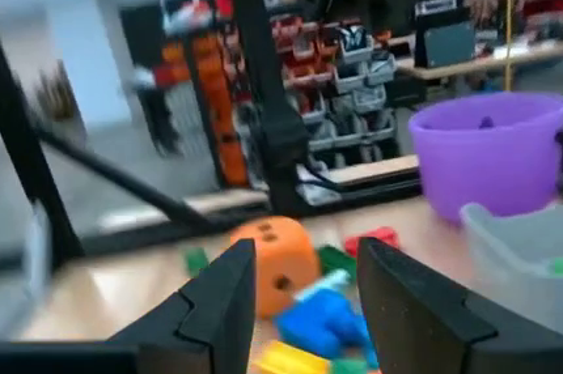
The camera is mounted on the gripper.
Input: Find: distance between gripper tips and the green brick at (335, 259). Report lengths in mm.
Output: Close to 387mm.
